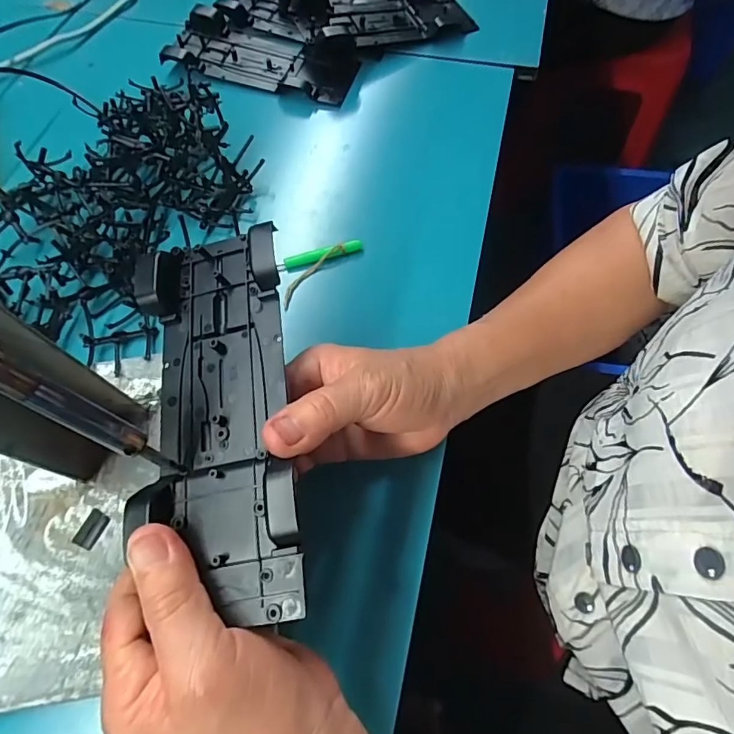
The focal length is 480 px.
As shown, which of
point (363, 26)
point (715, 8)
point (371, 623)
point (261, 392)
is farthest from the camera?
point (715, 8)

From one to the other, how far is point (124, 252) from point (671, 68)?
1165 millimetres

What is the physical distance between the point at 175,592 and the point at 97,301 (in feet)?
0.838

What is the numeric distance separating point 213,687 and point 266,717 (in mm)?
23

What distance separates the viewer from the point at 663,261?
302 mm

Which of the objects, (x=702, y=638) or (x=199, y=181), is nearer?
(x=702, y=638)

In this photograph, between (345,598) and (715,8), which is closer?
(345,598)

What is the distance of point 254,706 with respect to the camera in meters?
0.191

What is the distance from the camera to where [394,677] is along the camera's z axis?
0.269 meters

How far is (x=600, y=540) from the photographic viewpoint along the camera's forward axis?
0.916ft

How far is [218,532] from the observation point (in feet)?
0.736

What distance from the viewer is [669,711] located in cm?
22.8

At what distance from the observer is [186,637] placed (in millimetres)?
193

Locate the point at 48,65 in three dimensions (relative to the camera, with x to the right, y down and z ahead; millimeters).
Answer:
(-339, -322, 480)

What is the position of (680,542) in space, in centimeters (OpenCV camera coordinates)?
(14.7, 8.0, 23.2)

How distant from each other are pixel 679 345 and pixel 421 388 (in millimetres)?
136

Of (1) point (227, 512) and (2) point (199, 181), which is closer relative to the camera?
(1) point (227, 512)

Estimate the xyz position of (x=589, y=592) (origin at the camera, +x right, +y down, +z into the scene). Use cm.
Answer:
(15.3, 15.2, 34.6)

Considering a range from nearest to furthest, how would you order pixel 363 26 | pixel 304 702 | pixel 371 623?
pixel 304 702 < pixel 371 623 < pixel 363 26

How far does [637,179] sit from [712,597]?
993 mm

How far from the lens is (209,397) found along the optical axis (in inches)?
9.73

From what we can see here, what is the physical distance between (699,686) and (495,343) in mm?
181

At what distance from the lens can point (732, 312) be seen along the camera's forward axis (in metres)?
0.222
